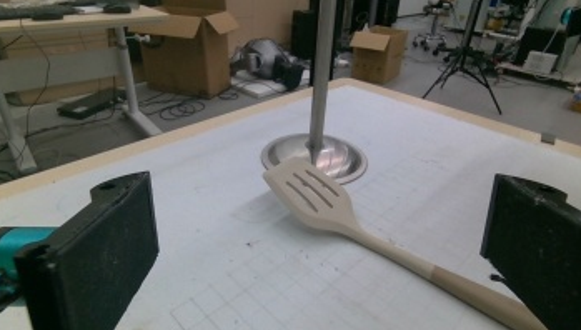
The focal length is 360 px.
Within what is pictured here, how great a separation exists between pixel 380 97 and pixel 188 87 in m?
1.911

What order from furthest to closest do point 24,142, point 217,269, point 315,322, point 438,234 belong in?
point 24,142, point 438,234, point 217,269, point 315,322

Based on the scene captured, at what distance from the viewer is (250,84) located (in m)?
2.585

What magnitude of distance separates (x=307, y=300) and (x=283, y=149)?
26.4 centimetres

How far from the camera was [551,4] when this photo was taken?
3.116 m

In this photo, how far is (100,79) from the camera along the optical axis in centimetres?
224.7

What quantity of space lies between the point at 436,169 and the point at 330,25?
0.811ft

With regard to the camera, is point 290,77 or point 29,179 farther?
point 290,77

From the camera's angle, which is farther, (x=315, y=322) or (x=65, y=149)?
(x=65, y=149)

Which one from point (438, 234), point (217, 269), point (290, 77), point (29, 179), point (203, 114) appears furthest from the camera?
point (290, 77)

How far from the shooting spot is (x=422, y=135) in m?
0.604

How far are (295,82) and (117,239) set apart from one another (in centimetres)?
257.3

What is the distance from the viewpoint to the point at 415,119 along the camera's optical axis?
2.195ft

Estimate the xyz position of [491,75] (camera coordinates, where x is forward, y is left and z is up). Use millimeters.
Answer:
(3136, -1732, 766)

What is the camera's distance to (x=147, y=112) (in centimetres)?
217.0

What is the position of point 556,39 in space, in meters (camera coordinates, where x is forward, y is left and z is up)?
(2.998, -2.185, 1.031)

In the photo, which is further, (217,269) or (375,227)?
(375,227)

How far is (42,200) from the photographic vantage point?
1.333 ft

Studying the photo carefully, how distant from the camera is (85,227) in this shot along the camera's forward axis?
0.061 meters

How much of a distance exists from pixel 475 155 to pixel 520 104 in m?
2.514

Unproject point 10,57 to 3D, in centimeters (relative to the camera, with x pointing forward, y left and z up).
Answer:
(172.0, 135.9, 52.2)

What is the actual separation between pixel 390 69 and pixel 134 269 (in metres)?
2.989

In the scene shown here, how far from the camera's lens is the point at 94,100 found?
2.160m
